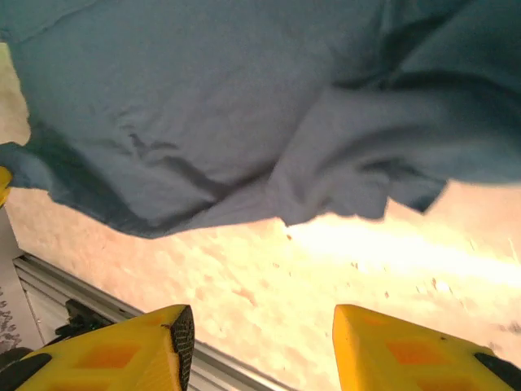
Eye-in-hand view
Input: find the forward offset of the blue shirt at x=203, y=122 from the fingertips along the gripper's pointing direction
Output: 7.0 inches
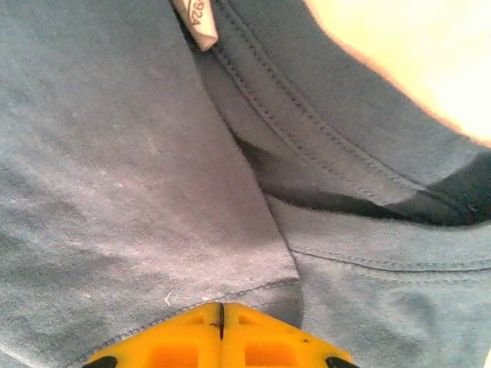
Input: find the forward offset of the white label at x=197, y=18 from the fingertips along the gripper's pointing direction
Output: 1.0 inches
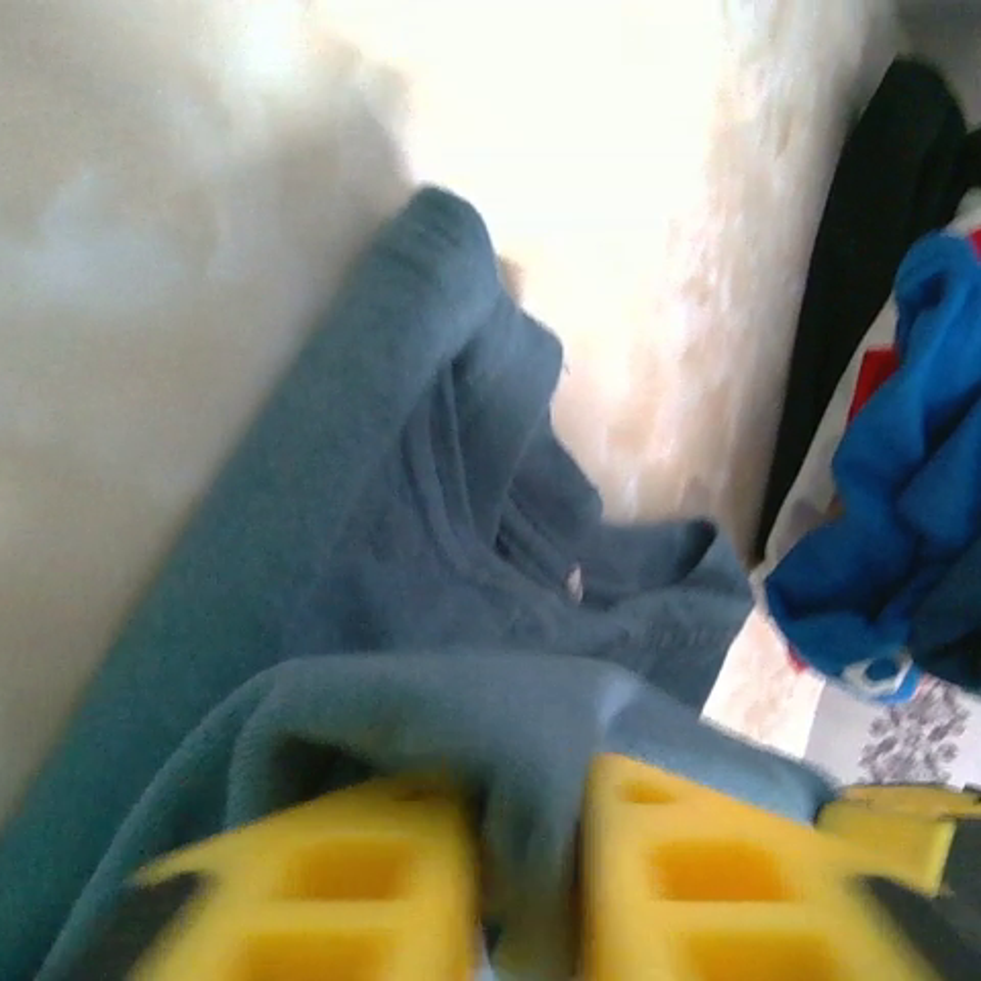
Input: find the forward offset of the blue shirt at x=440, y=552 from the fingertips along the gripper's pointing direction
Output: 2.9 inches
